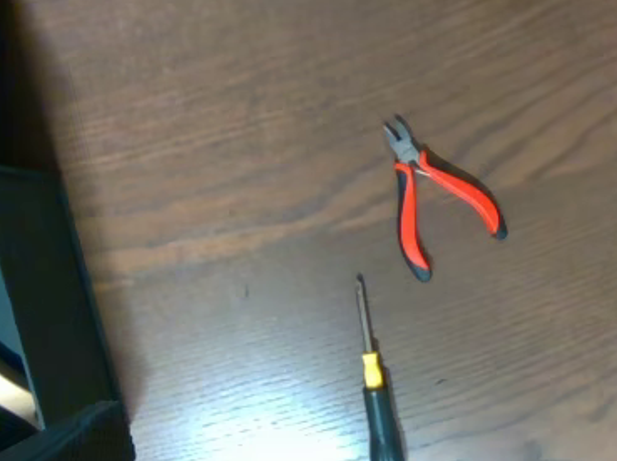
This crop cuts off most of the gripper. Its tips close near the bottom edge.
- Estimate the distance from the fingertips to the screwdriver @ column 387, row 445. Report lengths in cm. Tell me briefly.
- The fingertips are 29.2 centimetres from the screwdriver.
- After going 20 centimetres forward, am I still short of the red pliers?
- Yes
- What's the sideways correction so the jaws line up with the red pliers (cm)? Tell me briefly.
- My estimate is 1.7 centimetres right.
